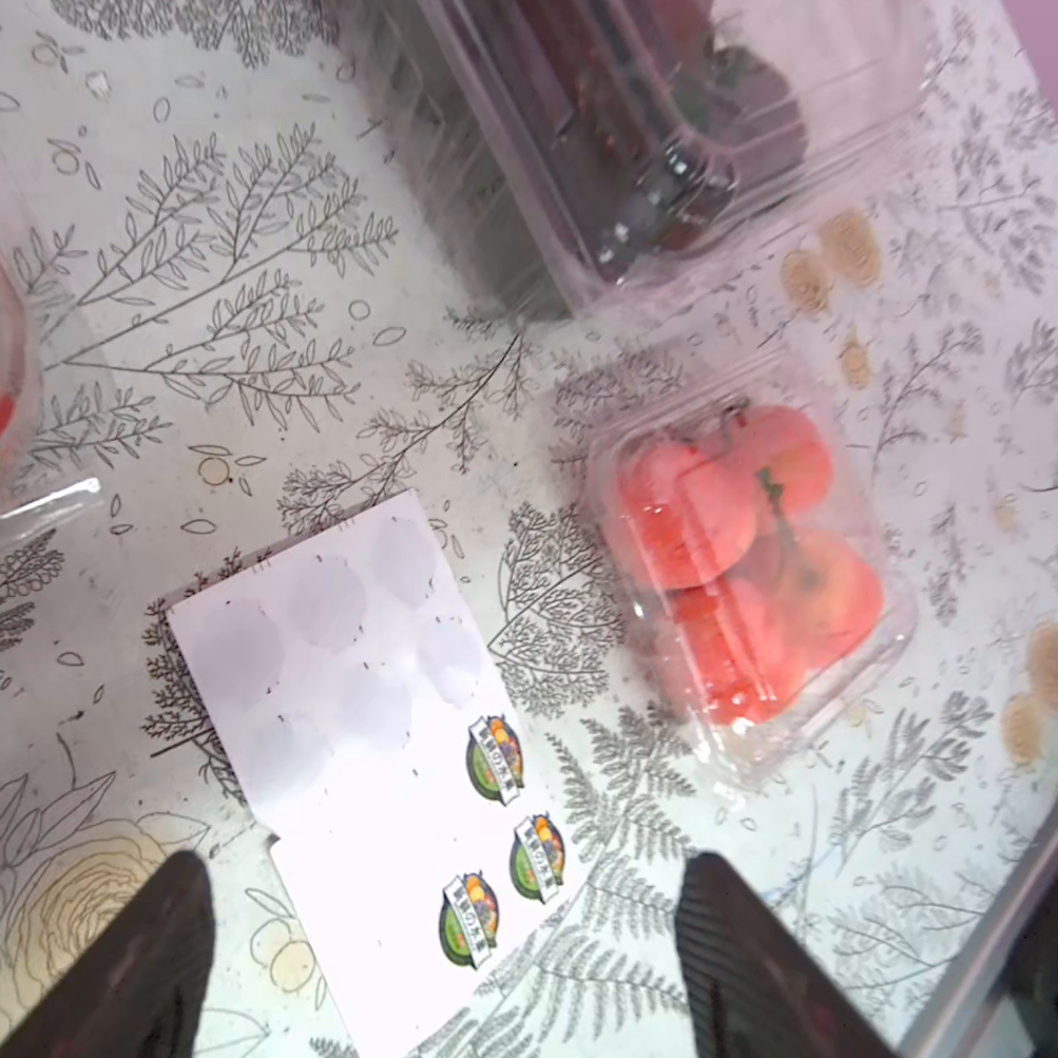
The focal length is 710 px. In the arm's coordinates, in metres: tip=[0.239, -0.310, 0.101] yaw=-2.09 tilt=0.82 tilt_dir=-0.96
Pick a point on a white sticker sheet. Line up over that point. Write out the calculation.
White sticker sheet: at (343, 697)
Spot straight below the gripper: (305, 787)
Gap right in the picture ≈ 0.008 m
Gap up in the picture ≈ 0.020 m
Picture right, in the arm's axes = (cos(yaw), sin(yaw)) = (cos(-2.09), sin(-2.09)) = (-0.496, -0.868)
Picture up, in the arm's axes = (-sin(yaw), cos(yaw)) = (0.868, -0.496)
Move = gap right * picture right + gap up * picture up = 0.008 * (-0.496, -0.868) + 0.020 * (0.868, -0.496) = (0.013, -0.017) m
Target = tip + move = (0.239, -0.310) + (0.013, -0.017) = (0.252, -0.327) m
Length of the move = sqrt(0.013^2 + (-0.017)^2) = 0.021 m
Already lined up (within 0.02 m)? 0.021 >= 0.02, so no
